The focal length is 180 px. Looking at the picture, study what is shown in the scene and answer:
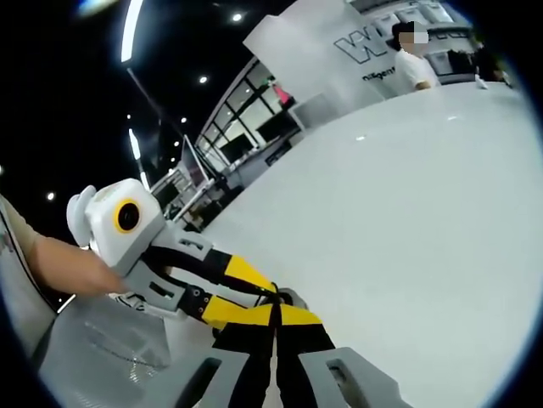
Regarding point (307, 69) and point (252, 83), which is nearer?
point (307, 69)

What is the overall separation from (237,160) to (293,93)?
4.086 ft

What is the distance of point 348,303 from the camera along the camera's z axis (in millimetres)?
118

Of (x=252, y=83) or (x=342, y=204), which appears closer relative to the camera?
(x=342, y=204)

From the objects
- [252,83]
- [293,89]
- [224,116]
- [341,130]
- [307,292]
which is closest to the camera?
[307,292]

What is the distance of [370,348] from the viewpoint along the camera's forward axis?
0.256 ft

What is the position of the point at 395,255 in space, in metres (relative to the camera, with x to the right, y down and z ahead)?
(0.101, 0.033, 0.121)

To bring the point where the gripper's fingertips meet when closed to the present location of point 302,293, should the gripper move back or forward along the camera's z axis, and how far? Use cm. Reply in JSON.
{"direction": "forward", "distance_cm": 2.8}

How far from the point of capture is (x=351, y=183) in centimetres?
25.7

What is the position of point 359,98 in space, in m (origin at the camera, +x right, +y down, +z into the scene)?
(1.009, -1.382, 1.608)

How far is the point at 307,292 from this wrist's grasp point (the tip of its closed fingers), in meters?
0.04

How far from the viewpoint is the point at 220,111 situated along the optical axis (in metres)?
3.56

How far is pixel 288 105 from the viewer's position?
6.751 ft

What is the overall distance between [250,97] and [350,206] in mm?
3642

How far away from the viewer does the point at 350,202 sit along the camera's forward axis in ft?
0.72

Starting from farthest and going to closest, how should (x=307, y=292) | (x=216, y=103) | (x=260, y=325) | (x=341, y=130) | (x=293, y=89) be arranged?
(x=216, y=103) > (x=293, y=89) > (x=341, y=130) > (x=307, y=292) > (x=260, y=325)

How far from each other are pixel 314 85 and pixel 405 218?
226.3 centimetres

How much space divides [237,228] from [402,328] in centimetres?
37.6

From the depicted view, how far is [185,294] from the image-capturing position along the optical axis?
0.12 metres

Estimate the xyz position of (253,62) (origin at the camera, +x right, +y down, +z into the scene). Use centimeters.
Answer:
(-35.4, -263.2, 224.3)

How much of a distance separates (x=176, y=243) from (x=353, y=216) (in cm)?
19.2

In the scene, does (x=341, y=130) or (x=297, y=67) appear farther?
(x=297, y=67)

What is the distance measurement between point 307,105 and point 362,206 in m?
1.65

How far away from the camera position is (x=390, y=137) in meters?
0.30

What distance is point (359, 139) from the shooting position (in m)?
0.40

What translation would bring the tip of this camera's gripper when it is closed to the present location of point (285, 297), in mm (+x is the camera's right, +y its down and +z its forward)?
(5, 5, 9)

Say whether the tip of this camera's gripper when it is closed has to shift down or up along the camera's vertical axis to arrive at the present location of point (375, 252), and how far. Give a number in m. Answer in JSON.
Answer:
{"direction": "up", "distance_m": 0.029}
